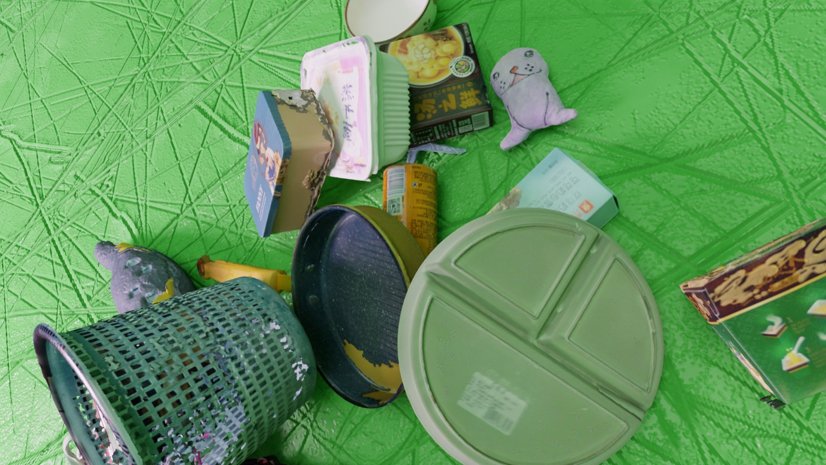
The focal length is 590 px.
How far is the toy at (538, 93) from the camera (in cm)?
61.9
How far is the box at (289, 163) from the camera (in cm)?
66.4
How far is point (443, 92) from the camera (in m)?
0.628
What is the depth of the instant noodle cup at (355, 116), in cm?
62.8
